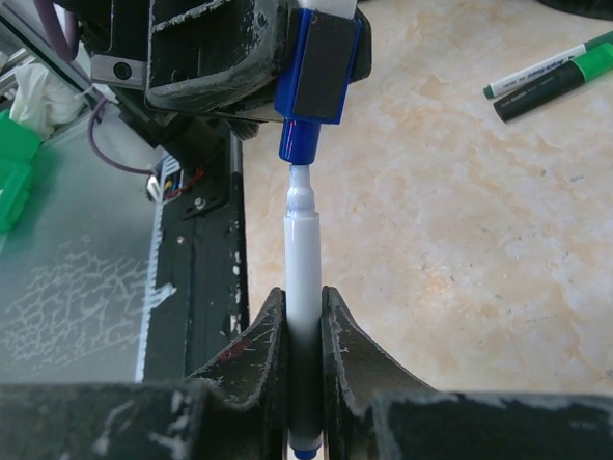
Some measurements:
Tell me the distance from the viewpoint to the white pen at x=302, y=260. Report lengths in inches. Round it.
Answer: 4 inches.
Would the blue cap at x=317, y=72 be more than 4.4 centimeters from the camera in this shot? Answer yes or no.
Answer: Yes.
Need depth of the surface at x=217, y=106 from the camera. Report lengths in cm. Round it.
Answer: 15 centimeters.
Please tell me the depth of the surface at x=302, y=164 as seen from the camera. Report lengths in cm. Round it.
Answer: 11 centimeters.
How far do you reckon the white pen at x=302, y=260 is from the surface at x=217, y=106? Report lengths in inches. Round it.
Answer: 3 inches.
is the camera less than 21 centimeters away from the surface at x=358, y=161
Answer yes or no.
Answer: No.
